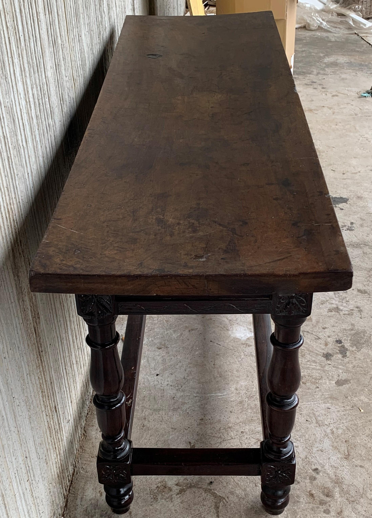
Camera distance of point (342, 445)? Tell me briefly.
The camera sees point (342, 445) at a depth of 2.134 m.
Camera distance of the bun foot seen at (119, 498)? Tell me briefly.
The camera sees the bun foot seen at (119, 498) at a depth of 1.938 m.
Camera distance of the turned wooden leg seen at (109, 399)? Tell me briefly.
The camera sees the turned wooden leg seen at (109, 399) at a depth of 1.781 m.
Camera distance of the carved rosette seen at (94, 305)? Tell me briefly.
The camera sees the carved rosette seen at (94, 305) at a depth of 1.568 m.
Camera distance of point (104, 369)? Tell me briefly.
The camera sees point (104, 369) at a depth of 1.724 m.
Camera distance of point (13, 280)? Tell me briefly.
The camera sees point (13, 280) at a depth of 1.613 m.
